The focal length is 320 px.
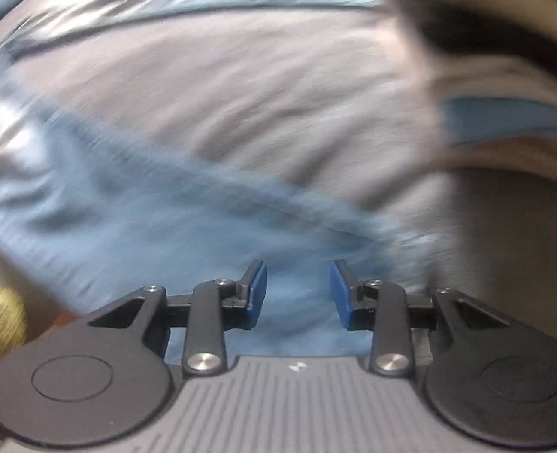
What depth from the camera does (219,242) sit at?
208 millimetres

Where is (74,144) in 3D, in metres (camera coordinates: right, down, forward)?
(-0.202, -0.075, 0.261)

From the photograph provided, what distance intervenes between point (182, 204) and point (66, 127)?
0.186 meters

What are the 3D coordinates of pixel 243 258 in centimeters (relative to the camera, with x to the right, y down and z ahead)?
(-2.2, 2.0, 20.2)

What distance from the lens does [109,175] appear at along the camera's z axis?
0.239 metres

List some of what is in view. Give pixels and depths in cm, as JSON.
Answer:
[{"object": "jeans", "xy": [172, 221], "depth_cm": 21.6}]

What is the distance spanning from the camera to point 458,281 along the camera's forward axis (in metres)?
0.189

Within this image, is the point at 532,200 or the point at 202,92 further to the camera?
the point at 202,92

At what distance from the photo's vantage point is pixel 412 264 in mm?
196

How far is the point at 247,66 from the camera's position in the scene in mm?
301

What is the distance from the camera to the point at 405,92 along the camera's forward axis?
0.276 m

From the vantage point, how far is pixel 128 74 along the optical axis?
309mm

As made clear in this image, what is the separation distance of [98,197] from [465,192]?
293mm

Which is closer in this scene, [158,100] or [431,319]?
[431,319]

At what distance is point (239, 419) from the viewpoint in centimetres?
4.7

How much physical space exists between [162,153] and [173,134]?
0.023 meters

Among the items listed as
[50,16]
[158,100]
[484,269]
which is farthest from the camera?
[50,16]

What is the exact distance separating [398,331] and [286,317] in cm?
12.1
